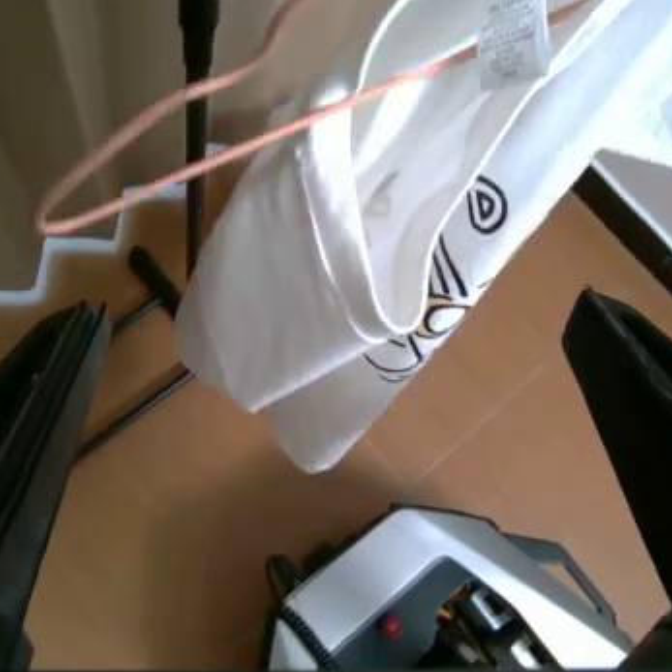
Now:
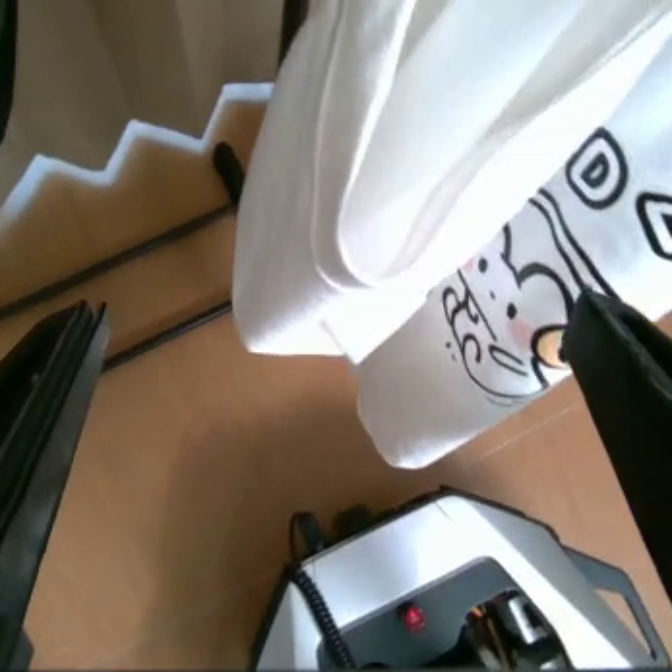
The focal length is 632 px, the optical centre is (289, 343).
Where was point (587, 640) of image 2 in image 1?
[547, 614]
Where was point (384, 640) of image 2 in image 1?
[371, 653]
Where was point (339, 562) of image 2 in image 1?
[318, 590]
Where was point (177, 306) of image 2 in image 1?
[120, 398]
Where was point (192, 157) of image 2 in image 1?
[109, 262]
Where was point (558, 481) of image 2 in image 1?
[490, 484]
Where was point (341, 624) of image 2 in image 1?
[331, 647]
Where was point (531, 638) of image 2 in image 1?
[498, 625]
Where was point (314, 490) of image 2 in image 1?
[279, 541]
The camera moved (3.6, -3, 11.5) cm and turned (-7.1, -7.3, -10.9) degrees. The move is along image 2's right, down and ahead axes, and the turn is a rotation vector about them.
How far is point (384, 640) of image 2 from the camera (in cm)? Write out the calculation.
In image 1: (371, 653)
Lens distortion: small
Corrected for the turn = (371, 653) rotated by (7.1, 7.3, 10.9) degrees = (396, 583)
Parallax in y = 583 - 640 = -57 px
Pixels from centre = 583 - 343 = 240 px
Depth = (focal length × move down - pixels from centre × move ahead) / parallax = (632 × (-3) - 240 × 11.5) / (-57) = (-1896 - 2760) / (-57) = -4656 / (-57) = 81.7 cm
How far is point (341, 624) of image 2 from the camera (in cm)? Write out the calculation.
In image 1: (331, 647)
Lens distortion: small
Corrected for the turn = (331, 647) rotated by (7.1, 7.3, 10.9) degrees = (359, 568)
Parallax in y = 568 - 624 = -56 px
Pixels from centre = 568 - 343 = 225 px
Depth = (focal length × move down - pixels from centre × move ahead) / parallax = (632 × (-3) - 225 × 11.5) / (-56) = (-1896 - 2587.5) / (-56) = -4483.5 / (-56) = 80.1 cm
